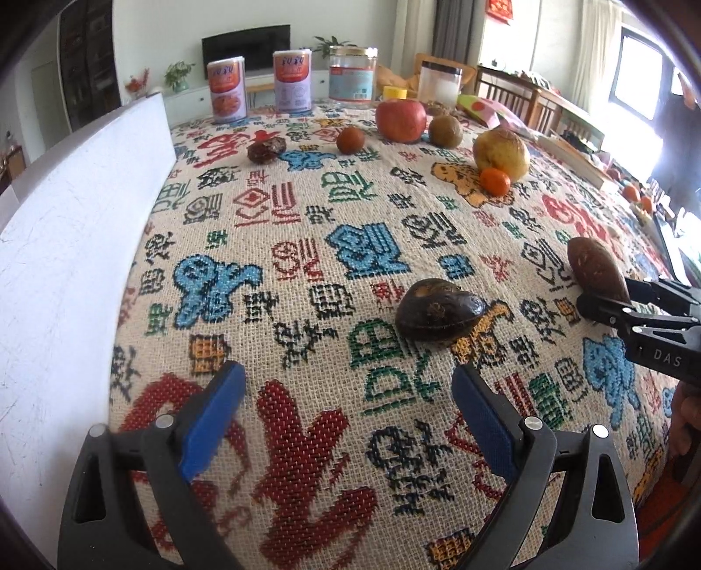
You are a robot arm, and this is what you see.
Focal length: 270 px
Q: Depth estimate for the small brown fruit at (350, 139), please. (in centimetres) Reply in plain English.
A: In this image, the depth of the small brown fruit at (350, 139) is roughly 25.1 cm.
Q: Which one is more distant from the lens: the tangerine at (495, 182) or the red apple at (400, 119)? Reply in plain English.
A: When the tangerine at (495, 182) and the red apple at (400, 119) are compared by camera distance, the farther is the red apple.
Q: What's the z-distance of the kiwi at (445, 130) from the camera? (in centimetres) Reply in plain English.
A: The kiwi at (445, 130) has a depth from the camera of 28.7 cm.
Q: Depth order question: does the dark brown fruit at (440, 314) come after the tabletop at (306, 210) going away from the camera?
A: Nope
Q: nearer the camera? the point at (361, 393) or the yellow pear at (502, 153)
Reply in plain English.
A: For the point at (361, 393) versus the yellow pear at (502, 153), closer to the camera is the point at (361, 393).
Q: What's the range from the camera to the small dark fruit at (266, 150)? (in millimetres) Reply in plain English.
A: The small dark fruit at (266, 150) appears at a camera distance of 228 mm.
